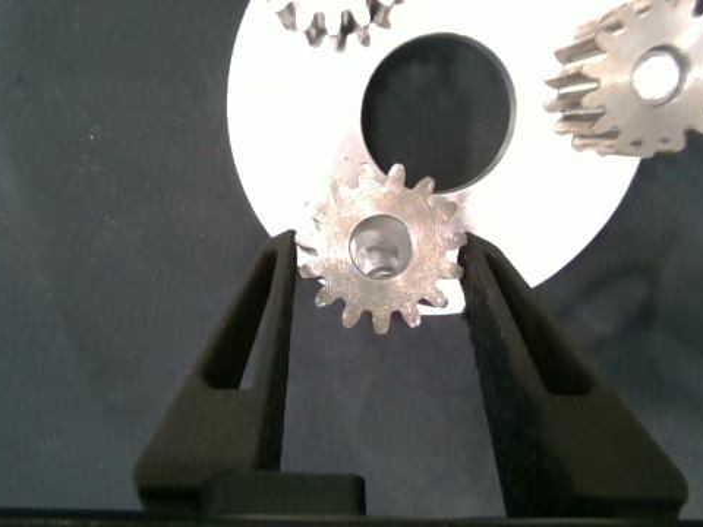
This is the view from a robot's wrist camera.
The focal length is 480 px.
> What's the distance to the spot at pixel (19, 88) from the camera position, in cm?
15.4 cm
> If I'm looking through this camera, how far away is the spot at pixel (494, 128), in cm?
16.1 cm
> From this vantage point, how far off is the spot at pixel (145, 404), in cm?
18.8 cm
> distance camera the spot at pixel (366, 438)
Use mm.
196 mm
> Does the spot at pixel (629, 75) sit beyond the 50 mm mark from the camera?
yes
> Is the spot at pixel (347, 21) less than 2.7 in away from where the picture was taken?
no
